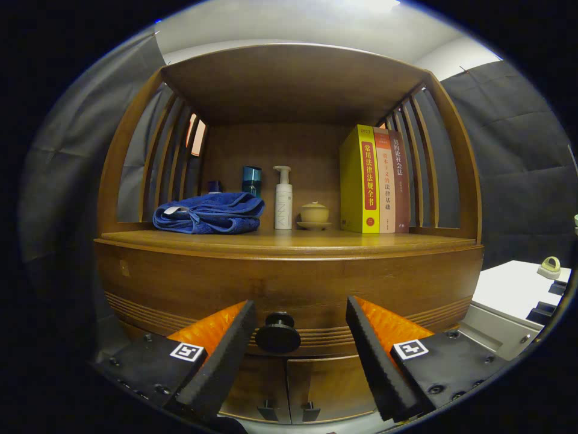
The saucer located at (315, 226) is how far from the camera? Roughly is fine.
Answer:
51 centimetres
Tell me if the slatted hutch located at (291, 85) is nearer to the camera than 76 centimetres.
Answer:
yep
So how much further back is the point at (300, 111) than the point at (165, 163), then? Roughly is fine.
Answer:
15 centimetres
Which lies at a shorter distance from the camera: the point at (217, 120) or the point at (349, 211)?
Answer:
the point at (349, 211)
